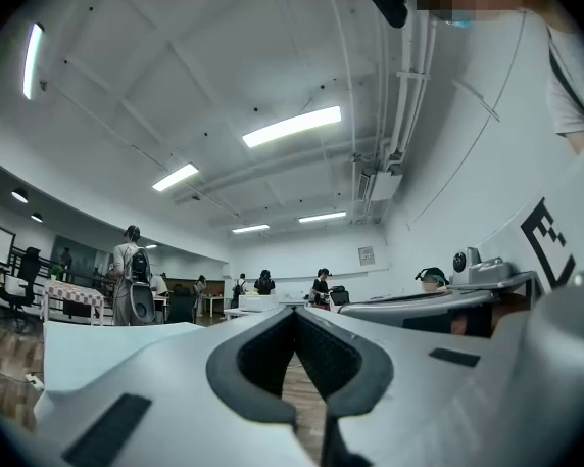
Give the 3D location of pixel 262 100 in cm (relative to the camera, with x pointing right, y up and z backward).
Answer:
(-41.9, 193.6, -180.4)

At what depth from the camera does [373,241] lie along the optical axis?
14.878 ft

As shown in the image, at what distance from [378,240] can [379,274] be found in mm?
1052

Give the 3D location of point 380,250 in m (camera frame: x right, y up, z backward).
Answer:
(2.749, -0.542, -4.401)

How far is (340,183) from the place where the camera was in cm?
351.7

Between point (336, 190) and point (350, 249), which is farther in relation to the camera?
point (350, 249)

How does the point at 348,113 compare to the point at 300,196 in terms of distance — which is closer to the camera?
the point at 348,113

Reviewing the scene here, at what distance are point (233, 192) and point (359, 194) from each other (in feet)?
10.022

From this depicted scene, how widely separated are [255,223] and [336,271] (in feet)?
9.535

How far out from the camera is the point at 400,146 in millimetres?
1628

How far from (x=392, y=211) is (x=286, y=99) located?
3445 mm

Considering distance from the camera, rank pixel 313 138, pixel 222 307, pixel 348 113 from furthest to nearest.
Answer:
1. pixel 222 307
2. pixel 313 138
3. pixel 348 113

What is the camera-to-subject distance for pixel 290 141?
8.202 ft

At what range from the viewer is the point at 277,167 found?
9.716 feet

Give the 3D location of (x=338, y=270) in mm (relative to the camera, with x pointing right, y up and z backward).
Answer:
(1440, -1141, -4589)

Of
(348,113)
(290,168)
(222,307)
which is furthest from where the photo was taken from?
(222,307)

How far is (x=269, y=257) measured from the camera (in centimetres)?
533.2

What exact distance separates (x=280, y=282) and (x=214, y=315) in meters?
2.827

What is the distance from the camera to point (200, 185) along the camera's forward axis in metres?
3.382

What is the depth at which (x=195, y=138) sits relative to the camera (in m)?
2.275

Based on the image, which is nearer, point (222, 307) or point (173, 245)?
point (173, 245)

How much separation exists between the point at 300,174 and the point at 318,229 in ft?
7.586

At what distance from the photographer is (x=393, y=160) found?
6.360 ft
